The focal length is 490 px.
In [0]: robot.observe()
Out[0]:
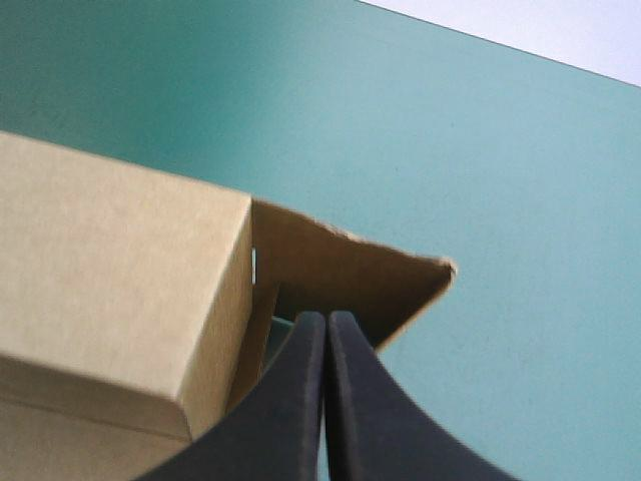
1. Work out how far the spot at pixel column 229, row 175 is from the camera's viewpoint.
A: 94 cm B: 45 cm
B
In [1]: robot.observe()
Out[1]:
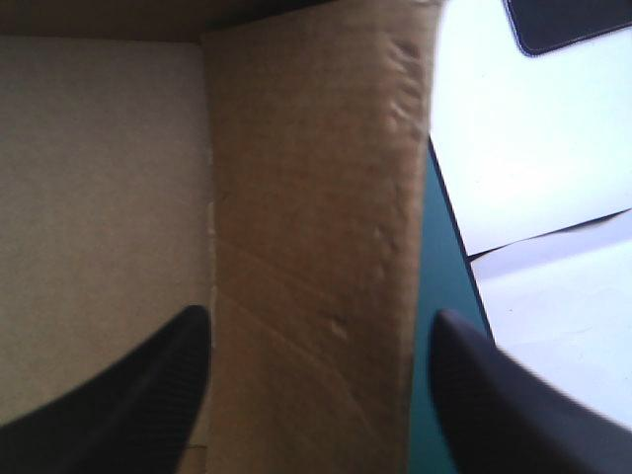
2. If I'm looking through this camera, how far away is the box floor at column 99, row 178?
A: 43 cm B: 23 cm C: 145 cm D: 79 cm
B
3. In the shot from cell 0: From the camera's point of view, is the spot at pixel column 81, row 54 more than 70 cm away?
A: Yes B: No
B
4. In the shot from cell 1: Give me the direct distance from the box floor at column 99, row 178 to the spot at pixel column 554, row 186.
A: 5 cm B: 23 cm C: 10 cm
B
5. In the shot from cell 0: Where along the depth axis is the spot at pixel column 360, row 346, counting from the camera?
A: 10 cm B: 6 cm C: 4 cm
A
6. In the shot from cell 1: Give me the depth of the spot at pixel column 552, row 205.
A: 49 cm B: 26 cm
B
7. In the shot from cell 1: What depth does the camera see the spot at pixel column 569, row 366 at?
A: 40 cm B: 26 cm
B
